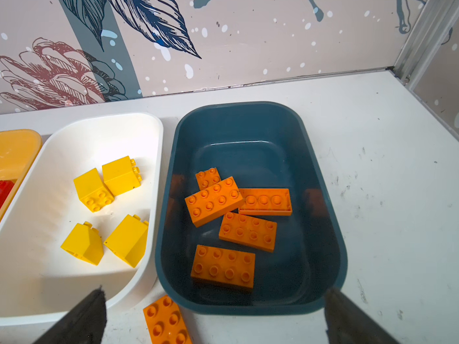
Compared with the orange brick at (171,334), the teal tray at (256,123) is, in distance from the camera, farther.
On the horizontal axis of the image, the gripper is positioned relative to the teal tray at (256,123) on the left.
In this photo, the way the orange brick at (171,334) must go, left or right, to reach the teal tray at (256,123) is right.
The vertical direction in the image that takes the gripper away from the orange brick at (171,334) is up.
